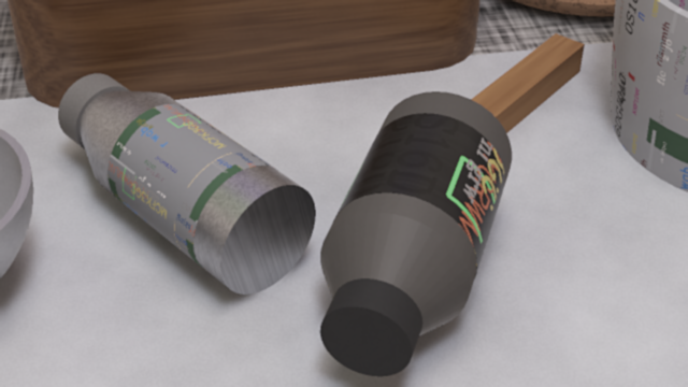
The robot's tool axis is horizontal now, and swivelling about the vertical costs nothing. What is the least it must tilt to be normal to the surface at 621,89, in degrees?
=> 7°
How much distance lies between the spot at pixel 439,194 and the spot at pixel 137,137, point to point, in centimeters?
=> 11.6 centimetres
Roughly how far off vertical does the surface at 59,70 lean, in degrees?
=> 0°
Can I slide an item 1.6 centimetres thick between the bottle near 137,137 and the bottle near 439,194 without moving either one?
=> No
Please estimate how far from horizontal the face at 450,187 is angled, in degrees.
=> 30°
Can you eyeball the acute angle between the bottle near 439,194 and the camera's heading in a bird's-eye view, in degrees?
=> 18°
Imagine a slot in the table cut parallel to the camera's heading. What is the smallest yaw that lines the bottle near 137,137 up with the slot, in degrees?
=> 44°
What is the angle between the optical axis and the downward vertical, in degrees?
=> 51°
